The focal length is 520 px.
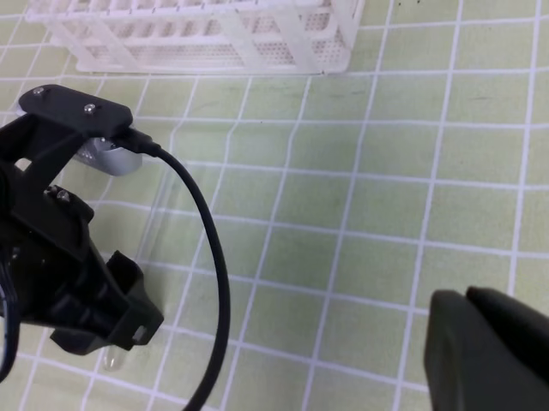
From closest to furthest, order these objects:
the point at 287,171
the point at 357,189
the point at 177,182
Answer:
1. the point at 357,189
2. the point at 287,171
3. the point at 177,182

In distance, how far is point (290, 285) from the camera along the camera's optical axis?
316mm

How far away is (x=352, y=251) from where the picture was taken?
1.017ft

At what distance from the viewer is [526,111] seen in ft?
1.004

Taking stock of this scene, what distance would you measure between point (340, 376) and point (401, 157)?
0.136 meters

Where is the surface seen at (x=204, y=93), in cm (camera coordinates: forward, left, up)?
(40.3, 4.7, 9.7)

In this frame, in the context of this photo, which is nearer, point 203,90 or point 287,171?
point 287,171

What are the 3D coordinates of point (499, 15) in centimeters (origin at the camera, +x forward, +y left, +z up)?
(33.8, -15.1, 13.1)

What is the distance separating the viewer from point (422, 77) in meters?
0.340

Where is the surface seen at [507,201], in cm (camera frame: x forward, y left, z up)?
(28.9, -13.3, 1.0)

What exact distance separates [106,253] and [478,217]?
9.72 inches

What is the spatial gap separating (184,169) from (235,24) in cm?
10.4

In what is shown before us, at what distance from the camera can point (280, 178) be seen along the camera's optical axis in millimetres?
348

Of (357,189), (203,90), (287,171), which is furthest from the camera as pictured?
(203,90)

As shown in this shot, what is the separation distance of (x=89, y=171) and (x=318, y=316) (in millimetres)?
222

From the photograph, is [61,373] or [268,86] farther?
[268,86]

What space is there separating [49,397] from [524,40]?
37.7 cm

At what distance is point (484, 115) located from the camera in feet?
1.031

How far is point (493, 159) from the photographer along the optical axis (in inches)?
11.87

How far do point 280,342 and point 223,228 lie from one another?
0.287 feet

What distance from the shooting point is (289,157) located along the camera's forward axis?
0.352 meters

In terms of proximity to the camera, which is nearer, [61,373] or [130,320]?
[130,320]

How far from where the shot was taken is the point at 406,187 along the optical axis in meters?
0.313
